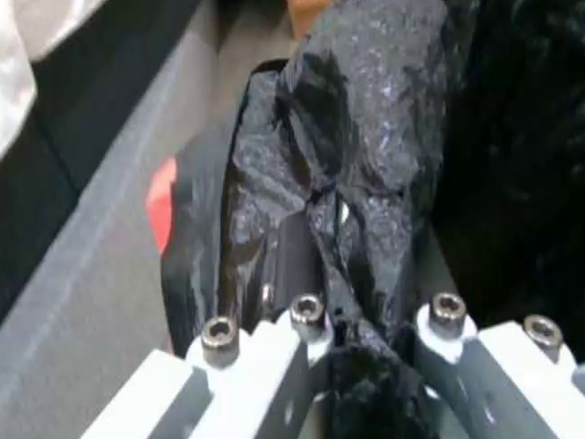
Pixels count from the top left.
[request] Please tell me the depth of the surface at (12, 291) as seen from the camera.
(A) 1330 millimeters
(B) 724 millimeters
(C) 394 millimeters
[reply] C
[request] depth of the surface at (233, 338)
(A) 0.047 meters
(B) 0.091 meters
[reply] B
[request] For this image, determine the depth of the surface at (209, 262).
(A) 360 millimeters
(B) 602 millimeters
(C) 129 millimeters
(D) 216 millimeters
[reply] C
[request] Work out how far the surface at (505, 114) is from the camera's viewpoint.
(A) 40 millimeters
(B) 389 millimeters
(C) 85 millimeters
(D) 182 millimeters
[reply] D
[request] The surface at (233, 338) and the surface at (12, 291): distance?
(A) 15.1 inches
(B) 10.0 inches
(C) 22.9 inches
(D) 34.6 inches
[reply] A
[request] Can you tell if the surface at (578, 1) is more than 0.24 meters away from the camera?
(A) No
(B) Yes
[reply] A
